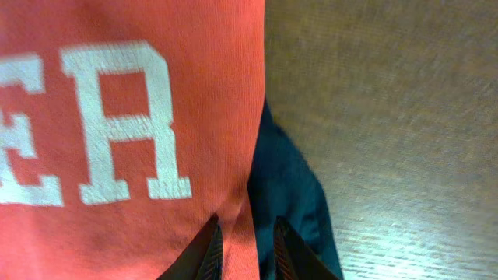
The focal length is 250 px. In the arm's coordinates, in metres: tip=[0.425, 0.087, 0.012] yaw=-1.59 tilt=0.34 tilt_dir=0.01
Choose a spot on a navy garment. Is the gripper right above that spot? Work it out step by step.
Navy garment: at (284, 187)
Spot straight below the gripper: (247, 225)
Error right in the picture ≈ 0.016 m
Error up in the picture ≈ 0.012 m
Picture right, in the arm's axes = (cos(yaw), sin(yaw)) = (cos(-1.59), sin(-1.59)) = (-0.019, -1.000)
Picture up, in the arm's axes = (-sin(yaw), cos(yaw)) = (1.000, -0.019)
Move = error right × picture right + error up × picture up = 0.016 × (-0.019, -1.000) + 0.012 × (1.000, -0.019) = (0.012, -0.016) m
New position = tip + move = (0.425, 0.087) + (0.012, -0.016) = (0.437, 0.071) m
Length of the move = √(0.012² + (-0.016)²) = 0.02000 m
Lined up (within 0.02 m)? 0.02000 ≥ 0.02, so no
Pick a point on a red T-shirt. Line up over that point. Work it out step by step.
Red T-shirt: at (132, 75)
Spot straight below the gripper: (247, 225)
Error right in the picture ≈ -0.037 m
Error up in the picture ≈ 0.055 m
Picture right, in the arm's axes = (cos(yaw), sin(yaw)) = (cos(-1.59), sin(-1.59)) = (-0.019, -1.000)
Picture up, in the arm's axes = (-sin(yaw), cos(yaw)) = (1.000, -0.019)
Move = error right × picture right + error up × picture up = -0.037 × (-0.019, -1.000) + 0.055 × (1.000, -0.019) = (0.056, 0.036) m
New position = tip + move = (0.425, 0.087) + (0.056, 0.036) = (0.481, 0.123) m
Length of the move = √(0.056² + 0.036²) = 0.067 m
Lined up before moving (within 0.02 m)? 0.067 ≥ 0.02, so no
